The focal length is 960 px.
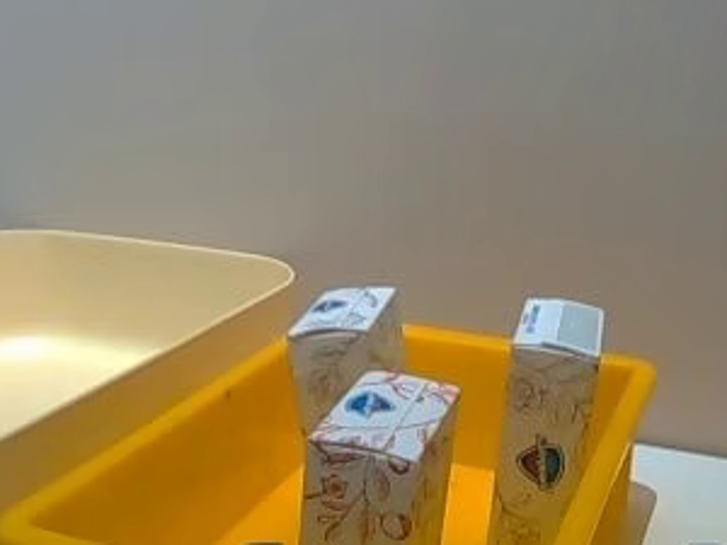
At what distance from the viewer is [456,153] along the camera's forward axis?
52.5cm

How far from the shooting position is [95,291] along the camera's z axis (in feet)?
2.113

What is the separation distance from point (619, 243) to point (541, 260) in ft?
0.142

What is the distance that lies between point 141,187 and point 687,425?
363 millimetres

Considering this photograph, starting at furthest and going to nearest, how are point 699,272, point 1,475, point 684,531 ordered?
1. point 699,272
2. point 684,531
3. point 1,475

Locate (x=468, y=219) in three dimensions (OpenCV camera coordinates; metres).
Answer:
(0.059, -0.028, 0.531)

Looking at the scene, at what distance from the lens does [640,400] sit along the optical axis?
0.396 m

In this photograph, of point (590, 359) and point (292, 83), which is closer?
point (590, 359)

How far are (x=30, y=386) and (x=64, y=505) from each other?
0.297 m

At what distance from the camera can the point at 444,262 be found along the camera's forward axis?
545 millimetres

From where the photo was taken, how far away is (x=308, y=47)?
54.6 cm

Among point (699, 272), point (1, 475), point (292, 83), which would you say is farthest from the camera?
point (292, 83)

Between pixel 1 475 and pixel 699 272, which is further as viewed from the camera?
pixel 699 272

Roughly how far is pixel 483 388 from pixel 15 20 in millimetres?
381

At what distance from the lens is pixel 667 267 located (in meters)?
0.491

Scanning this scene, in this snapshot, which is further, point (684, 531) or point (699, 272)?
point (699, 272)

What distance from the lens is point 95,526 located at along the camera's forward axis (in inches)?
13.22

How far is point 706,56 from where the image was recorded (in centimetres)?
45.9

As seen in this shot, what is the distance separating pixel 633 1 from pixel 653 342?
17.4 cm

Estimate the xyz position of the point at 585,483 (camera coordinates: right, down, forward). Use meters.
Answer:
(0.078, 0.074, 0.326)

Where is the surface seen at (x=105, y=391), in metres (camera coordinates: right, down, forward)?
(-0.105, 0.049, 0.393)

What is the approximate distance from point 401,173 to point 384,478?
287 millimetres

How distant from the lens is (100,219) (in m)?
0.643
